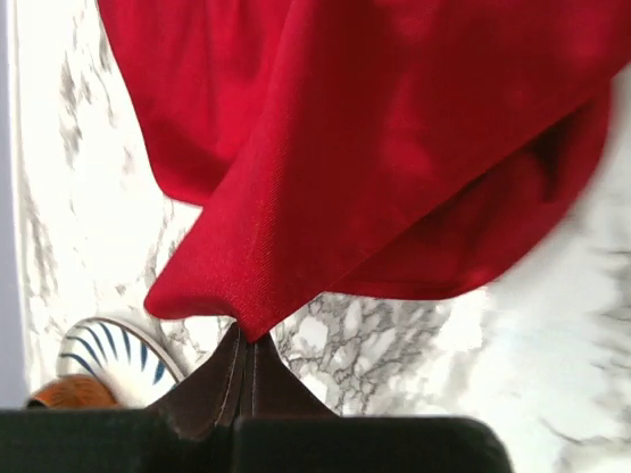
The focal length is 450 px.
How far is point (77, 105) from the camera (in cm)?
36.9
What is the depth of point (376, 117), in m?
0.192
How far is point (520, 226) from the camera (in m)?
0.198
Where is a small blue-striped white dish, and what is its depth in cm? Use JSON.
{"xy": [109, 349], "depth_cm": 40.8}
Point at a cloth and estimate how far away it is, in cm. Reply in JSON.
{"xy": [379, 148], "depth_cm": 19.4}
